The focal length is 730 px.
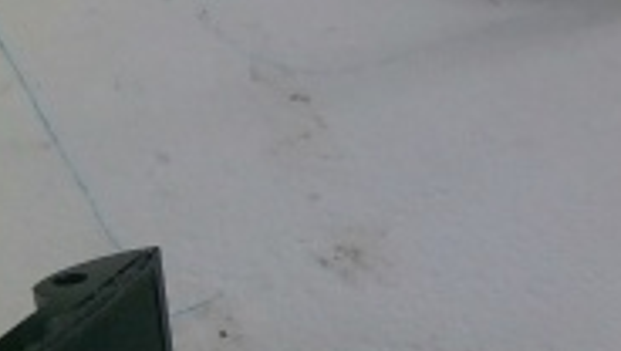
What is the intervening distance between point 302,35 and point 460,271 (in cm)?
9.3

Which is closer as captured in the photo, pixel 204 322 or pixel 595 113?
pixel 204 322

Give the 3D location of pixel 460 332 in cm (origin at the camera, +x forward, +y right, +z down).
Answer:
(15.6, 3.3, 3.5)

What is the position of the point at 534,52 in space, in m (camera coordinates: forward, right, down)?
(0.228, 0.072, -0.040)

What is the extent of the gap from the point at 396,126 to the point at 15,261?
3.81 inches

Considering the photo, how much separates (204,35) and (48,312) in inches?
6.00

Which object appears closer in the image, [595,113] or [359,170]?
[359,170]

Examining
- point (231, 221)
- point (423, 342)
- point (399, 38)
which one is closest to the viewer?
point (423, 342)

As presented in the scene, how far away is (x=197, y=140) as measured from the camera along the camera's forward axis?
19.1cm

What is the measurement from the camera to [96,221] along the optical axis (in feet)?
0.565

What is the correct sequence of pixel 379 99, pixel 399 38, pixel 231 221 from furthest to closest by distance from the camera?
pixel 399 38 → pixel 379 99 → pixel 231 221

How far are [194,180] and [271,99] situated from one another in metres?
0.035

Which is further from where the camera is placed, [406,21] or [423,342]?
[406,21]

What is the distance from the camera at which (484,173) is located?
190mm

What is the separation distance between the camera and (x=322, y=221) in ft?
0.578

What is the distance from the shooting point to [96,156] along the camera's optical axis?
7.31 inches

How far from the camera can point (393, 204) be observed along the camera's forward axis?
0.593ft

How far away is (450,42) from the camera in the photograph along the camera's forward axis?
0.228 meters

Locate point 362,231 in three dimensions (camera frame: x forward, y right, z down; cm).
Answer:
(17.5, 1.3, 1.3)

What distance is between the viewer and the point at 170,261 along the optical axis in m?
0.166

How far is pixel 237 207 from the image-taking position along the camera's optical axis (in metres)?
0.177

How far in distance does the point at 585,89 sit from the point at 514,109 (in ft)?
0.092

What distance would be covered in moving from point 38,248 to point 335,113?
8.0cm
